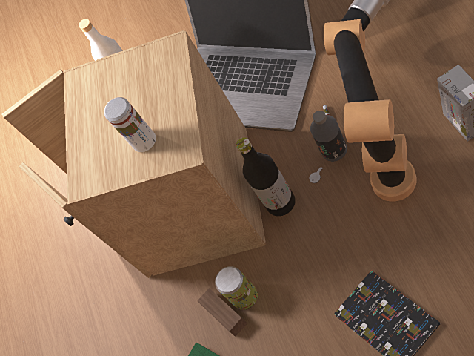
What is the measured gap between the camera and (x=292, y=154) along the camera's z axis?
1.969 meters

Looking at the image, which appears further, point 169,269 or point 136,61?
point 169,269

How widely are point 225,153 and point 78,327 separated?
60.4 cm

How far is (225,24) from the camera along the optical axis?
2.120 metres

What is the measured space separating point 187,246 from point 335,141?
0.429 meters

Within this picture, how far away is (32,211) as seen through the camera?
2.155 meters

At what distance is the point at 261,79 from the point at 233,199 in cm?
51.9

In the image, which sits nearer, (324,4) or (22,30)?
(324,4)

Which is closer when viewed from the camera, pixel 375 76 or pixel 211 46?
pixel 375 76

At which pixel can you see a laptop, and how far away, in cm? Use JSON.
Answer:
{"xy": [258, 55], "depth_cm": 213.0}

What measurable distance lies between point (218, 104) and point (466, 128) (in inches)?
22.59

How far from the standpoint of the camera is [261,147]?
2008mm

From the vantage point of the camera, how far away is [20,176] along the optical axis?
2.227 metres

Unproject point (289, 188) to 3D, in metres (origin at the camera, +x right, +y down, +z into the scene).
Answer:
(0.128, 0.026, 1.873)

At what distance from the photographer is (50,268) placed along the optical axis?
2049mm

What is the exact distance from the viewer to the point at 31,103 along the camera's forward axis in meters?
1.763

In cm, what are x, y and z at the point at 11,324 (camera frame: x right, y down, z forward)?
(-58.4, 37.8, 201.0)

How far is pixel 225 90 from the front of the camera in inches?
83.15

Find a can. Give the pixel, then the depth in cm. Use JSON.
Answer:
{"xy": [129, 124], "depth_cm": 148.8}
